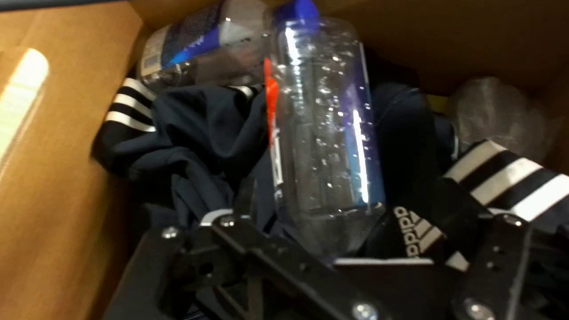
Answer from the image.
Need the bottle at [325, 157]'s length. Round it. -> close to 15 centimeters
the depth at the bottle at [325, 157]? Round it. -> It's about 19 centimeters away.
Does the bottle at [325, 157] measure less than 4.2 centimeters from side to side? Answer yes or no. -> no
